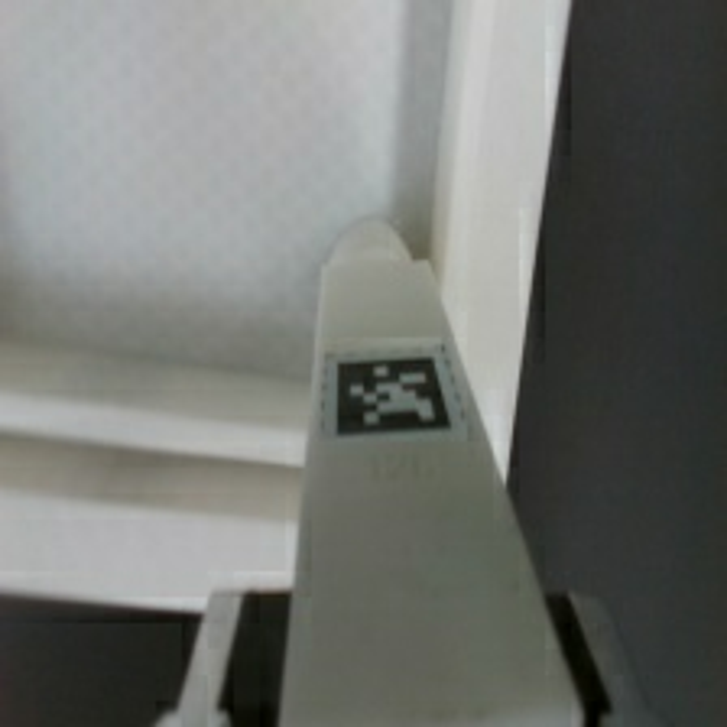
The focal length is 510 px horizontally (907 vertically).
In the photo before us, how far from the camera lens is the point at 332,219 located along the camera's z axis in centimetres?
17.5

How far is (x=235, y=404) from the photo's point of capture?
0.170m

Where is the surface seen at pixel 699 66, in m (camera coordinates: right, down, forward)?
(0.112, -0.055, 0.173)

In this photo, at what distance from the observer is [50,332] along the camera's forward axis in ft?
0.580

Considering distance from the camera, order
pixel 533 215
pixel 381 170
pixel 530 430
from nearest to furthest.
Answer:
pixel 533 215 < pixel 381 170 < pixel 530 430

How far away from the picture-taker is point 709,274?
18.8cm

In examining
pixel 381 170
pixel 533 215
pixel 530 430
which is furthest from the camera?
pixel 530 430

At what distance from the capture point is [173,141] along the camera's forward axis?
168 millimetres

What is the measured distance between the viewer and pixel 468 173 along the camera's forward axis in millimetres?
147

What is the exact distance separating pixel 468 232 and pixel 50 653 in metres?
0.183

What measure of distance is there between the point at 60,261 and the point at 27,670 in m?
0.097

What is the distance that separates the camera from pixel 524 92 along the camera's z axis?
0.144m

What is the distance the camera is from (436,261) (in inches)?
6.56

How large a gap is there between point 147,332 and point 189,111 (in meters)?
0.046

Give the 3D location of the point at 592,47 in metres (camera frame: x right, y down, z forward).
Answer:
(0.074, -0.058, 0.170)

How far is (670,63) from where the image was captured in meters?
0.173

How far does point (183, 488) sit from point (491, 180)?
10.9 centimetres

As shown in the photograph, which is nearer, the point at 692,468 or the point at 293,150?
the point at 293,150

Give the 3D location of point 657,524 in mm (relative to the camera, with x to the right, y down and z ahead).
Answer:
(116, 38, 206)

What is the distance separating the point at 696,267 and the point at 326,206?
0.441 ft

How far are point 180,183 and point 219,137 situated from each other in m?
0.016

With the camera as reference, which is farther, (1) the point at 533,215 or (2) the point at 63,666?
(2) the point at 63,666

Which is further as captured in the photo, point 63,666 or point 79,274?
point 63,666
